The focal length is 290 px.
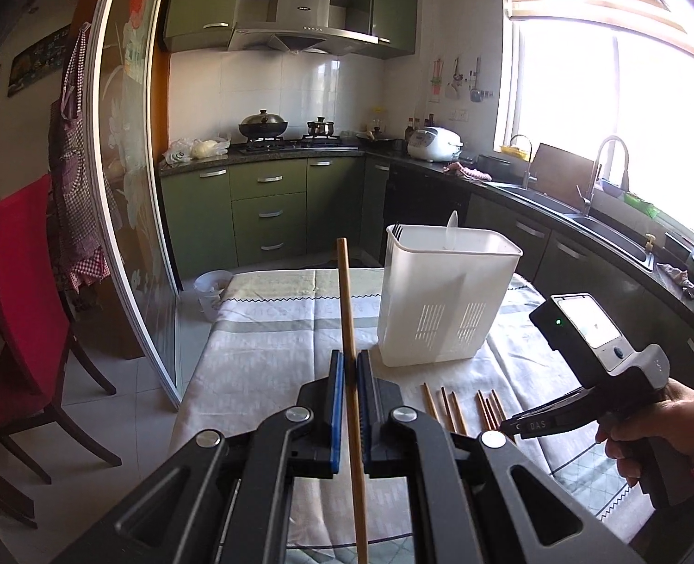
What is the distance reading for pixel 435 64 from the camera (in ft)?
5.120

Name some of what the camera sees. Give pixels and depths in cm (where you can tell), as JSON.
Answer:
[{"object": "red chair", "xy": [22, 310]}, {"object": "white slotted utensil holder", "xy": [443, 305], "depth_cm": 28.2}, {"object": "wooden chopstick", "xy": [346, 301], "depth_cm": 13.7}]

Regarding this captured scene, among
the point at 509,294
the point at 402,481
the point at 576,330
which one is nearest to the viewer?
the point at 576,330

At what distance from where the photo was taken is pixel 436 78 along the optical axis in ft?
5.285

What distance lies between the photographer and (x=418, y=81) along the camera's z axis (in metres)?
1.730

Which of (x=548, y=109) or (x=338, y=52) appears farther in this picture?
(x=338, y=52)

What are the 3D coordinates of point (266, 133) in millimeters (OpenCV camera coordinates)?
(-502, -935, 1563)

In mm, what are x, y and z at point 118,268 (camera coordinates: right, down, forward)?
(-622, -43, 591)

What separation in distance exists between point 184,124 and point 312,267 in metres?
1.410

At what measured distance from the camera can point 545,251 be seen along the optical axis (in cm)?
82.3

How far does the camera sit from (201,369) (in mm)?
304

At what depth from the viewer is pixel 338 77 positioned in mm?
1849

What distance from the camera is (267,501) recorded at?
4.5cm

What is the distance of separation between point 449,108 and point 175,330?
2.186m

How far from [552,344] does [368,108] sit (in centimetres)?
245.2

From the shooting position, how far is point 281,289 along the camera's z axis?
1.515 ft

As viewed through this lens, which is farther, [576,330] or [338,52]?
[338,52]

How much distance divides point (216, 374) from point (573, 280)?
1024 mm
